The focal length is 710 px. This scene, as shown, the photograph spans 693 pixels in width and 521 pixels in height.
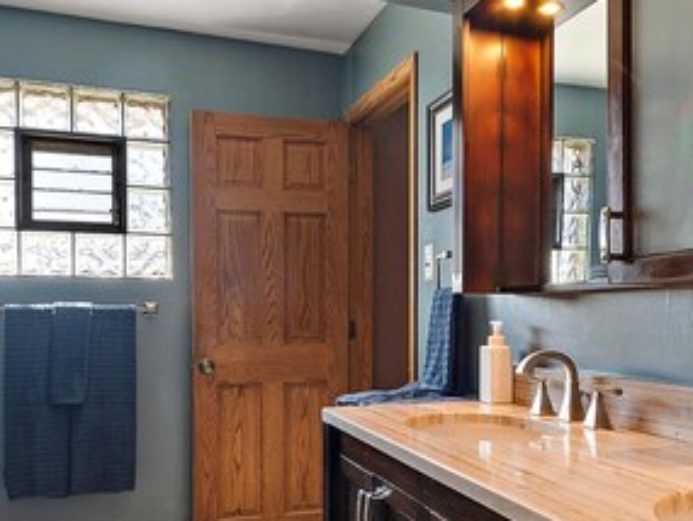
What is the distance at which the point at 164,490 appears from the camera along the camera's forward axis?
3186 millimetres

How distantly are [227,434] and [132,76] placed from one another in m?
1.66

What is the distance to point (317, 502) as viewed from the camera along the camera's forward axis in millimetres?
3230

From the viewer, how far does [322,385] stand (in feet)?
10.9

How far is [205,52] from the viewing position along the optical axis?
341cm

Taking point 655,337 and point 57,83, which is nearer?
point 655,337

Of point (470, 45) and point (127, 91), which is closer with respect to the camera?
point (470, 45)

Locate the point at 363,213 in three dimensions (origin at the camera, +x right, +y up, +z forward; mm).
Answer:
(88, 220, 3448)

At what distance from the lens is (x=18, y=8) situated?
3.16 metres

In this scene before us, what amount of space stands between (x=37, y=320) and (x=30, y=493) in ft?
2.35

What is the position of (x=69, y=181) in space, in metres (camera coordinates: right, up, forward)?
(-1.20, 0.33, 3.19)

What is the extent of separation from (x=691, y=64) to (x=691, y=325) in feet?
1.63

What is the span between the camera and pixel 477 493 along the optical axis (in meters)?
0.99

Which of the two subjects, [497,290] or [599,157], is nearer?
[599,157]

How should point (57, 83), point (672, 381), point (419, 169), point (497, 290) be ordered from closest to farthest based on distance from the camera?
point (672, 381) → point (497, 290) → point (419, 169) → point (57, 83)

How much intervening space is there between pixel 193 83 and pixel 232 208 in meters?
0.62

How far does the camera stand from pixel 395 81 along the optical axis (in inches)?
113

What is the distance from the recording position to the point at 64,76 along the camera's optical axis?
126 inches

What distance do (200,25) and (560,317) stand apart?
228cm

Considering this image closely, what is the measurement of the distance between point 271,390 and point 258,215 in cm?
81

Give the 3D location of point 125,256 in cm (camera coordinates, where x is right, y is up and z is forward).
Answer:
(-98, 1, 323)

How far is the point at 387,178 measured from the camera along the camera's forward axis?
3643mm

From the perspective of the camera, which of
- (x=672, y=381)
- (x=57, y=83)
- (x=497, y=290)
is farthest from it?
(x=57, y=83)
